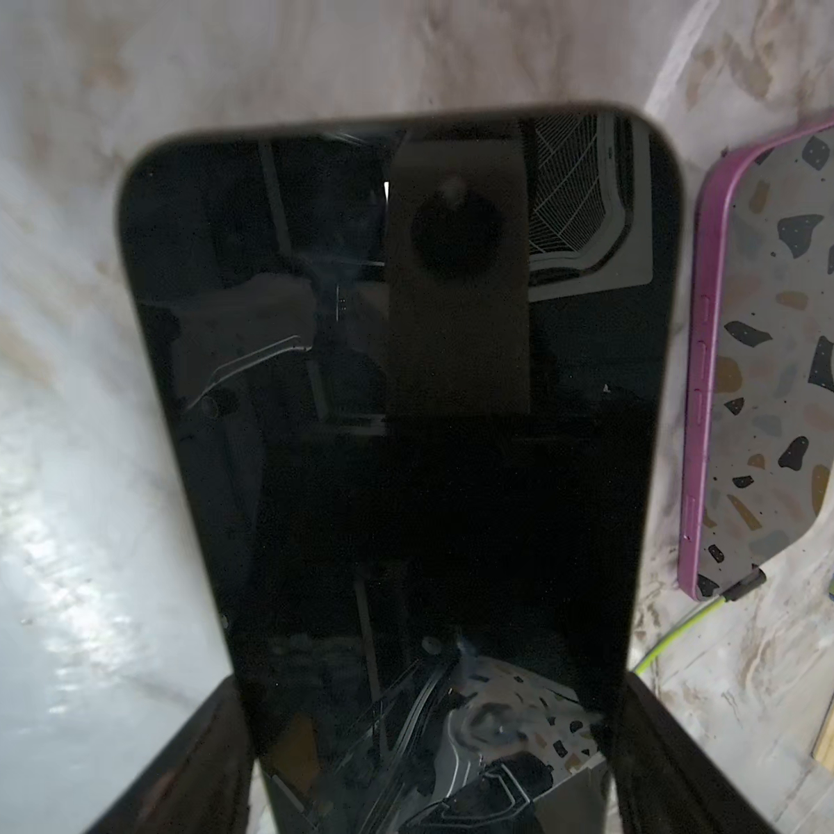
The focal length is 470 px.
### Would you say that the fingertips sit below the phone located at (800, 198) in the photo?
Yes.

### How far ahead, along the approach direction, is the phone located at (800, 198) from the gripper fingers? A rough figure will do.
~70 mm.

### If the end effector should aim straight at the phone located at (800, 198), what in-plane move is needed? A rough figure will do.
Right: 93 mm, up: 84 mm.

